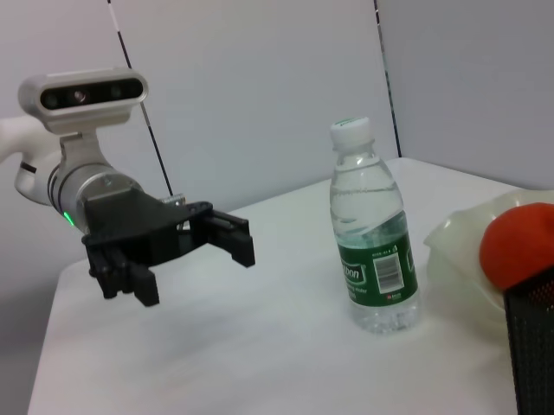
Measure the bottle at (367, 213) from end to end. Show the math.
Real size ≈ 18.2 cm
Opposite edges: (348, 118), (391, 331)
Apparent size = √((391 − 348)² + (331 − 118)²) = 217 px
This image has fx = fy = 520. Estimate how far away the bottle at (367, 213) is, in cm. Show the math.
Distance from the camera = focal length × real size / apparent size = 520 × 18.2 / 217 = 43.6 cm
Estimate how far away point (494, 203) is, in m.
0.508
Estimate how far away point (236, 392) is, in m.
0.418
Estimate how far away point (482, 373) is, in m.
0.372
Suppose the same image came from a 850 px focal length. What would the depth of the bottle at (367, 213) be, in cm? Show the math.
Distance from the camera = focal length × real size / apparent size = 850 × 18.2 / 217 = 71.3 cm
